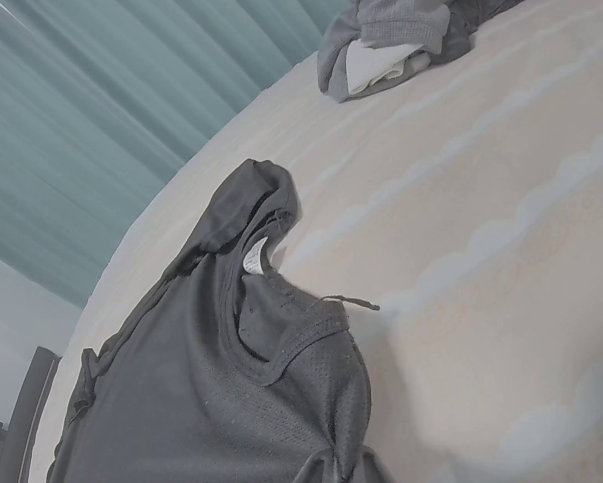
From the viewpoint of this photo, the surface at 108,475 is 17 cm away.
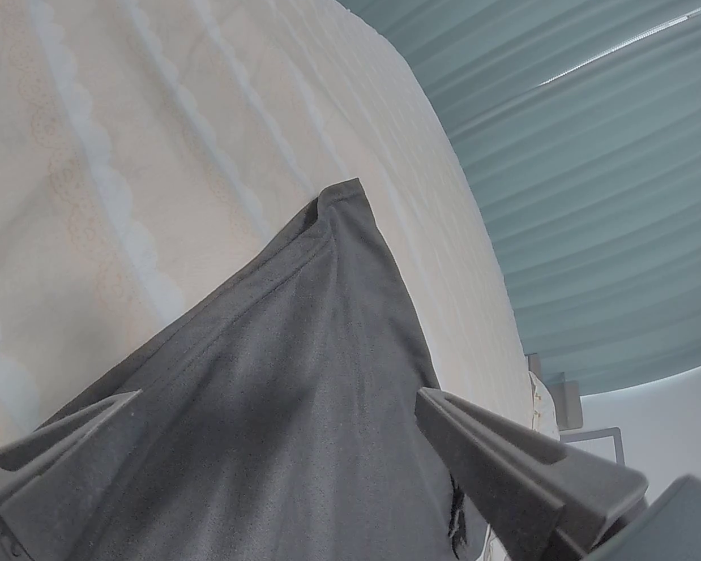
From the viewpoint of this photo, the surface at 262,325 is 16 cm away.
